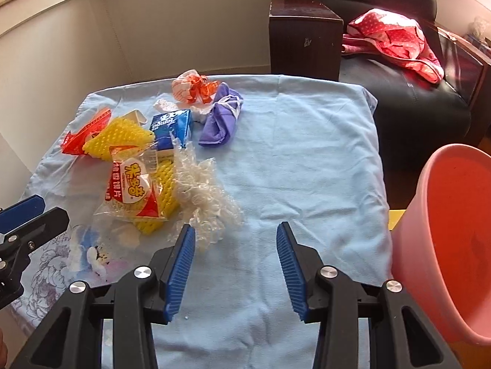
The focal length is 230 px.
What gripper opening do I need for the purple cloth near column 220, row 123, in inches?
About 1.4 inches.
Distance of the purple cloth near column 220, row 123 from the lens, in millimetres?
About 267 millimetres.
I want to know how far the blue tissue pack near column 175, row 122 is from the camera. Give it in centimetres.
26.8 centimetres, roughly.
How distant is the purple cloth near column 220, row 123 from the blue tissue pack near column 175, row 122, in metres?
I'd say 0.056 metres.
